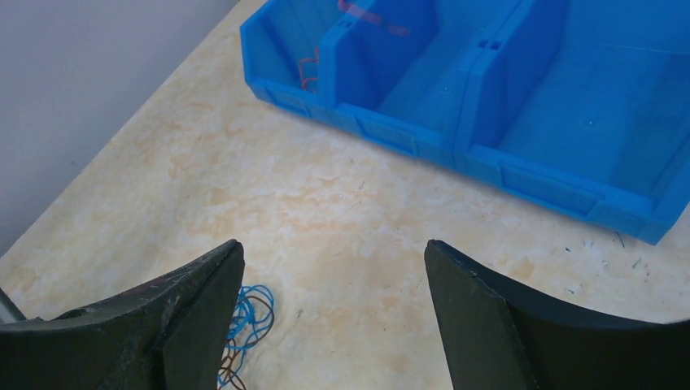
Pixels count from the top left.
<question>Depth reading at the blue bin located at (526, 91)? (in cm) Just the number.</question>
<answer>35.0</answer>
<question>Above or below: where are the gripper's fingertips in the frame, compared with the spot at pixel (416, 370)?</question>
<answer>above</answer>
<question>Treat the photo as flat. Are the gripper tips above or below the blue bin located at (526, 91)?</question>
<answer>below</answer>
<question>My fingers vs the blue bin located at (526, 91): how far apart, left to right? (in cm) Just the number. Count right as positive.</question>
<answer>18.6</answer>
